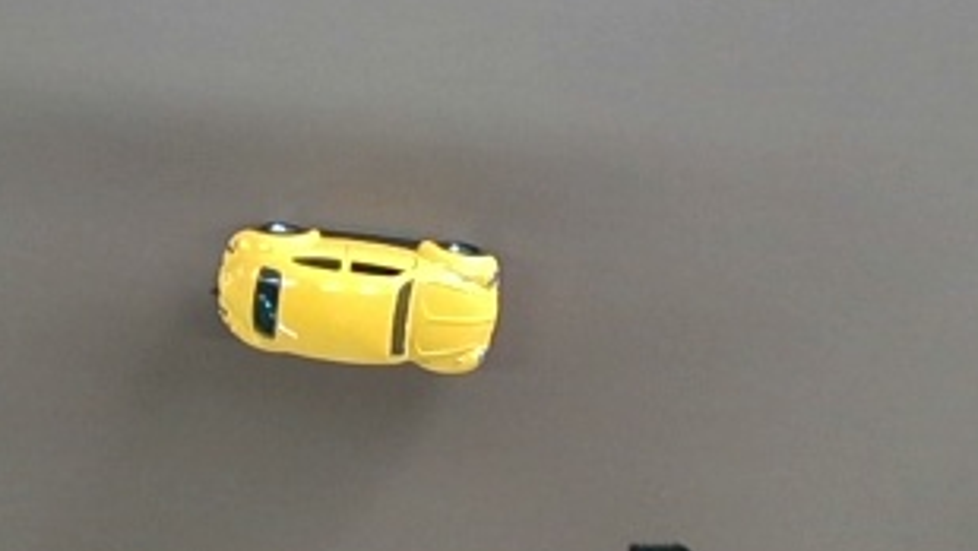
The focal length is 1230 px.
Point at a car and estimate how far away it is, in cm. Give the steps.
Position in the image: (365, 302)
Edge pixels: (215, 282), (498, 315)
Size in pixels = sqrt((498 - 215)^2 + (315 - 282)^2) = 285 px
Actual size ≈ 10.6 cm
Distance = focal length * actual size / size in pixels = 1230 * 10.6 / 285 = 45.7 cm
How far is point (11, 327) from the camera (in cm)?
48.3
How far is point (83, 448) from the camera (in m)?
0.49
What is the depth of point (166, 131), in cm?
47.0
